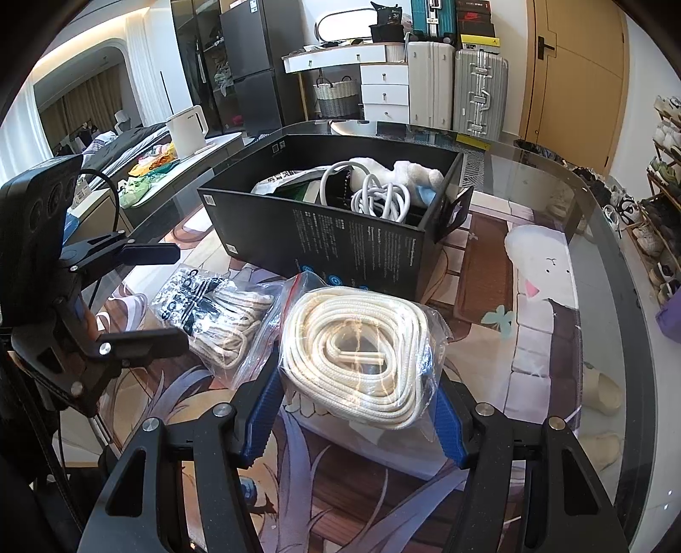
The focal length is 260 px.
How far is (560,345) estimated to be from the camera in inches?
5.48

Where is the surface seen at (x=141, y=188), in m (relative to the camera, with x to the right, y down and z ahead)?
(-0.759, -0.383, 0.644)

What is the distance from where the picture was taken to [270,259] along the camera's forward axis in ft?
0.614

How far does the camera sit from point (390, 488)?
103 millimetres

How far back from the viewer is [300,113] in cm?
189.9

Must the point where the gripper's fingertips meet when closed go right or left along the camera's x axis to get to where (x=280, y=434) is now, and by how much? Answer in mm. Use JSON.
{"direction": "left", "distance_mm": 41}

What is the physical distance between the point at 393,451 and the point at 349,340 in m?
0.064

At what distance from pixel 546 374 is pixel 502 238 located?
0.437 feet

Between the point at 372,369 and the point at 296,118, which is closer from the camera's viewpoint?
the point at 372,369

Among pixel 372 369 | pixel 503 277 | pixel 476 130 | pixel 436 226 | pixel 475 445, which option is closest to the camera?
pixel 475 445

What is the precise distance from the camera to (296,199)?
188 mm

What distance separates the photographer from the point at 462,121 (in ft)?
4.383

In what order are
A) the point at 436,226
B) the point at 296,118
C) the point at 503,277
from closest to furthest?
1. the point at 436,226
2. the point at 503,277
3. the point at 296,118

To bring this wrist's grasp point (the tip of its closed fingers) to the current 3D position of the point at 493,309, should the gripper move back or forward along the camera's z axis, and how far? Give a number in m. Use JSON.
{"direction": "forward", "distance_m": 0.035}

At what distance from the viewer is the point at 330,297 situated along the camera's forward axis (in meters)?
0.130

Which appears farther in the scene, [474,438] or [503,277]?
[503,277]

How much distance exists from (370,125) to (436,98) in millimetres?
1327

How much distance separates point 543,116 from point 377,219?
2.362 m

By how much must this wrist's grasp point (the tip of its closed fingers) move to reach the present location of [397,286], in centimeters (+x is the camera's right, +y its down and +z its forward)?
(2.3, -4.1, 1.2)

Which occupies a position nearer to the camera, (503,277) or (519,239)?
(503,277)

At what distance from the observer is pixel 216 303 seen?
5.96 inches

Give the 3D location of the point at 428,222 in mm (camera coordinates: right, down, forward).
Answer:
(34, -33, 113)

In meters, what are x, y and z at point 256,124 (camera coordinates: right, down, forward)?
(-0.908, -1.595, 1.941)

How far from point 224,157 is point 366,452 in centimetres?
115.6

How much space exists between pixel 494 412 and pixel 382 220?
0.091m

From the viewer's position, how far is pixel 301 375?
10.6 centimetres

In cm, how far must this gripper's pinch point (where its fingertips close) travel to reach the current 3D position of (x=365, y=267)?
5.3
